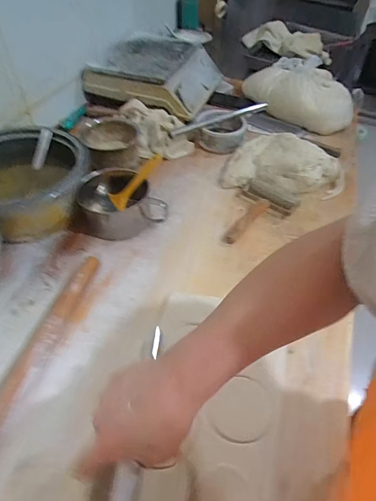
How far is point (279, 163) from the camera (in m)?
0.805
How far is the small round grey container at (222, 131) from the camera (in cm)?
94.4
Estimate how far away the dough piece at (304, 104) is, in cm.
107.7
